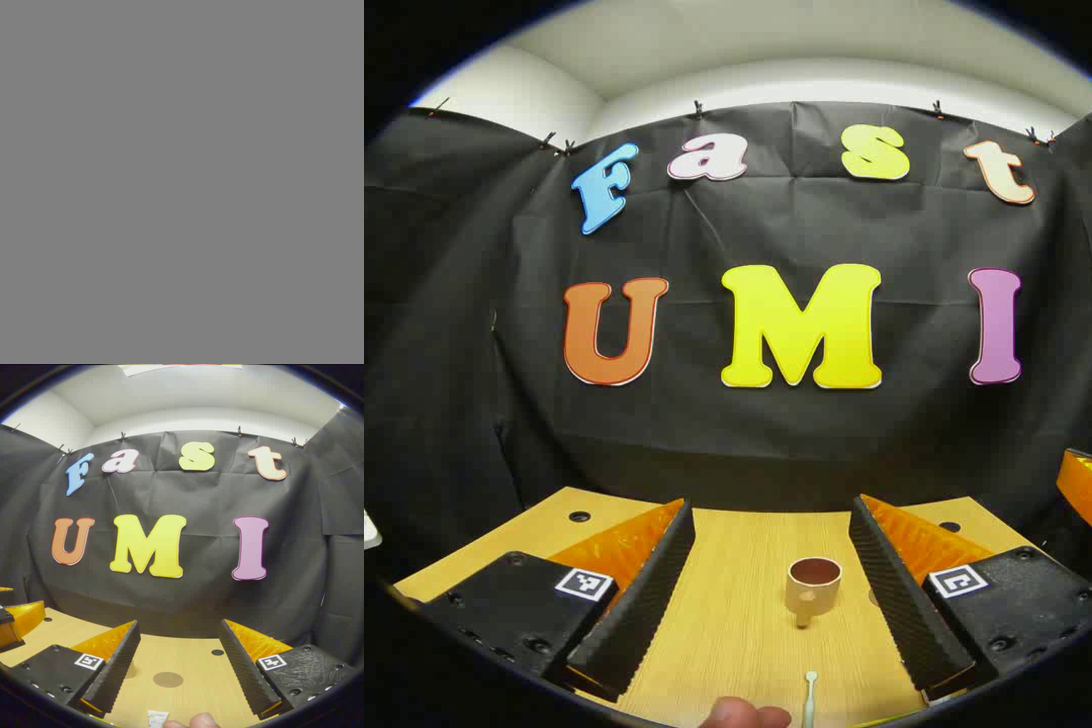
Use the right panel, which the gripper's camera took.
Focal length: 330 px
**Question:** Which of pixel column 856, row 567 and pixel column 654, row 162 is the camera farther from?
Options: pixel column 856, row 567 | pixel column 654, row 162
**Answer:** pixel column 654, row 162

**Question:** What's the 3D distance pixel column 977, row 439 to pixel column 981, row 444?
**Answer:** 22 millimeters

**Question:** Distance of pixel column 977, row 439 from the lens?
Options: 279 millimeters | 599 millimeters
**Answer:** 599 millimeters

**Question:** Give the depth of pixel column 981, row 444 relative to the camera.
Options: 590 millimeters | 328 millimeters | 183 millimeters
**Answer:** 590 millimeters

